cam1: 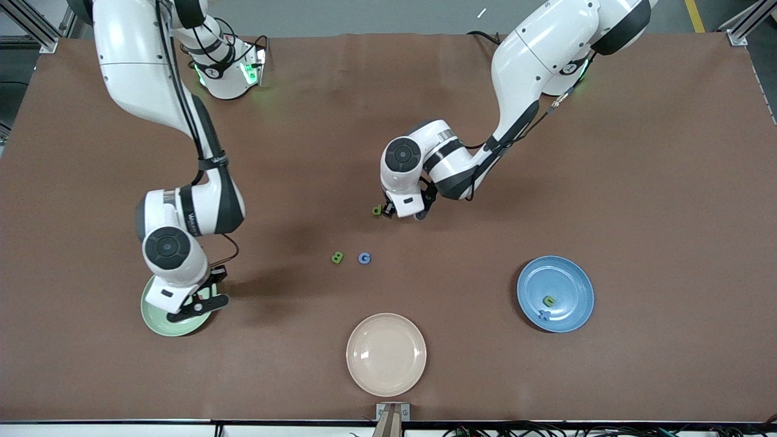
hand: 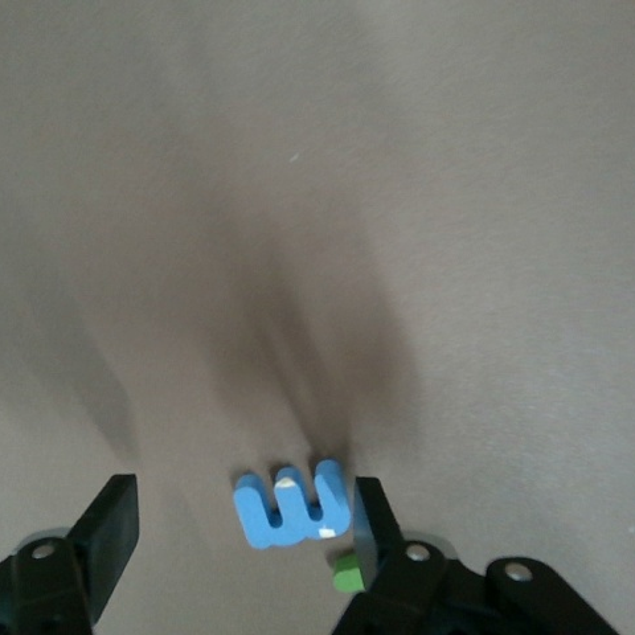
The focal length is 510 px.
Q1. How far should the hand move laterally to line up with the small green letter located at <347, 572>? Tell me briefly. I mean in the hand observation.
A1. About 34 millimeters right, I think.

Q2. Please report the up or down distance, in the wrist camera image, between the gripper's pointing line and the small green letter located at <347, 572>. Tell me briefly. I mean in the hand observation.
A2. 23 millimeters down relative to the gripper axis.

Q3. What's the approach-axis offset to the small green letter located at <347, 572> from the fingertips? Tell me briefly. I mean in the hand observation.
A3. About 7 millimeters, forward only.

